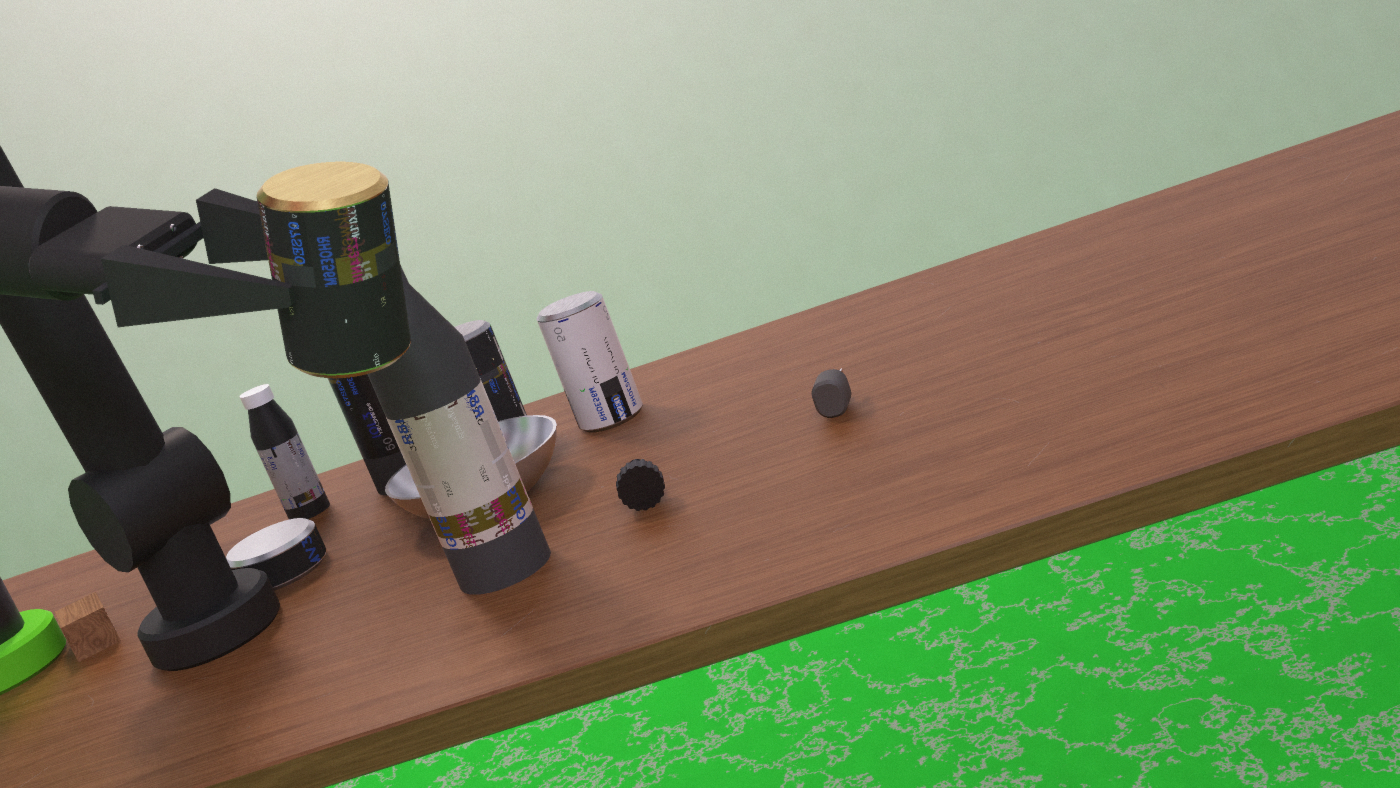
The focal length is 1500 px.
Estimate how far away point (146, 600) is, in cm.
141.3
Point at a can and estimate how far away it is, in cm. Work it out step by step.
Position in the image: (590, 361)
Endpoints: (565, 298), (615, 426)
Span in pixels = √((615 − 565)² + (426 − 298)²) = 137 px
Real span ≈ 12.9 cm
Distance from the camera = focal length × real span / span in pixels = 1500 × 12.9 / 137 = 141.2 cm
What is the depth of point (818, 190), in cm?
338.9
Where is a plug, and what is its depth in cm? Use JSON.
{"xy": [831, 393], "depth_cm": 123.7}
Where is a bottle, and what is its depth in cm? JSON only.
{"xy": [283, 455], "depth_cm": 146.2}
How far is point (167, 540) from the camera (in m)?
1.196
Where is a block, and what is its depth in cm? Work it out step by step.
Position in the image: (87, 626)
Endpoints: (74, 602), (99, 651)
Span in pixels = √((99 − 74)² + (651 − 602)²) = 55 px
Real span ≈ 5.1 cm
Distance from the camera = focal length × real span / span in pixels = 1500 × 5.1 / 55 = 139.1 cm
